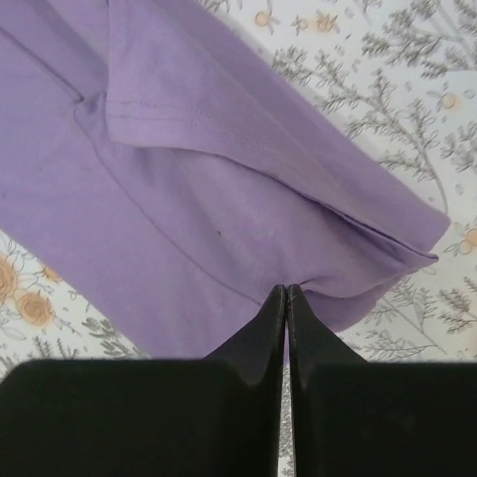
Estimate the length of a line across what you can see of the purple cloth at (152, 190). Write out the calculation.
Physical size ≈ 21.9 cm
Edges: (73, 285), (260, 62)
Size in the image = √((260 − 73)² + (285 − 62)²) = 291 px
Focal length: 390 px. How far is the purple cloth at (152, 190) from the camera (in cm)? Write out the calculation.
Distance = focal length × physical size ÷ size in the image = 390 × 21.9 ÷ 291 = 29.4 cm
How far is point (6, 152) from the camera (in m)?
0.288
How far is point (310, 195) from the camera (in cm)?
22.7
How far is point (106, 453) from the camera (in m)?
0.029
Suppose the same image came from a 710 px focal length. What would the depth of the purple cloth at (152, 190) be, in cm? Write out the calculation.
Distance = focal length × physical size ÷ size in the image = 710 × 21.9 ÷ 291 = 53.4 cm
